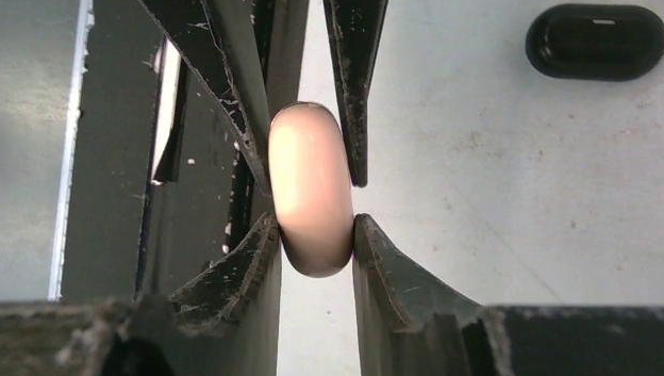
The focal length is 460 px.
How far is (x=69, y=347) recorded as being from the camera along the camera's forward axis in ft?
0.108

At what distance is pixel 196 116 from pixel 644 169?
0.264 m

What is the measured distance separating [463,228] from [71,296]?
264 mm

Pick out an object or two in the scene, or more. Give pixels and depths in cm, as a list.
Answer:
- closed black case (597, 42): 23.2 cm

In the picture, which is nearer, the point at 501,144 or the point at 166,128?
the point at 501,144

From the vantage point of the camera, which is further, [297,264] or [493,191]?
[493,191]

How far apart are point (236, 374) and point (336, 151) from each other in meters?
0.073

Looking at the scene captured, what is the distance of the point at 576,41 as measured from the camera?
0.767 ft

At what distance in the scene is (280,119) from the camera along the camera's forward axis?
0.426 feet

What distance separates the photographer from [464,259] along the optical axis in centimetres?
27.0

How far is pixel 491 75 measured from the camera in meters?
0.263

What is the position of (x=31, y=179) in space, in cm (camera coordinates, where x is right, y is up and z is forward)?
(-21.3, 0.6, 31.6)

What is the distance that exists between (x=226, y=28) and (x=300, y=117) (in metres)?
0.031

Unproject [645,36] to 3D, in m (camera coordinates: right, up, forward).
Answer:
(0.157, 0.076, 0.229)

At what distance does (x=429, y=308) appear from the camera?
0.076 m

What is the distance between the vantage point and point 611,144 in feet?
0.831

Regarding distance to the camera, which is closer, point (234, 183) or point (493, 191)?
point (493, 191)

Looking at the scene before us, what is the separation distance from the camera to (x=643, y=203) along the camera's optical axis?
25.2cm
